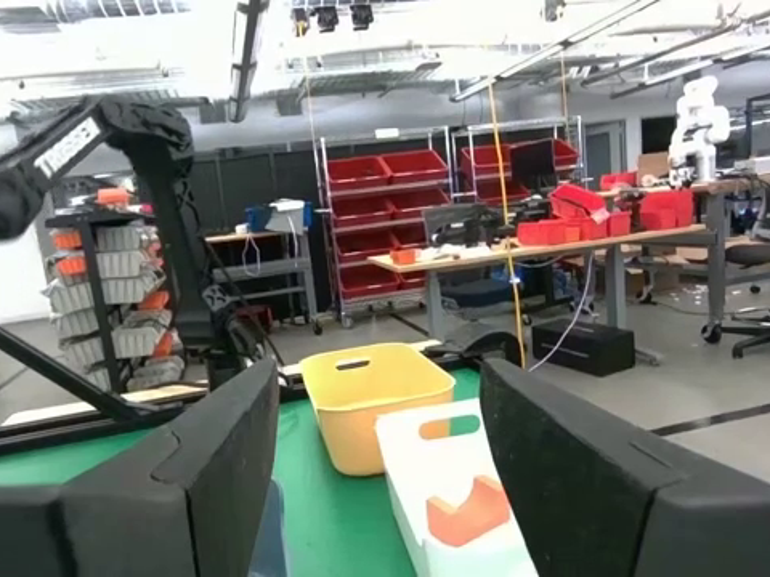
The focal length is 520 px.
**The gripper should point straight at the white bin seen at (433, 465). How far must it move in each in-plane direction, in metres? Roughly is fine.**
0.08 m to the right, 0.23 m down

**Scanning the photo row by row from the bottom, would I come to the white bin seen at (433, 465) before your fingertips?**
yes

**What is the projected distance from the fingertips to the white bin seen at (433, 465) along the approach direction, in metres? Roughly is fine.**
about 0.26 m

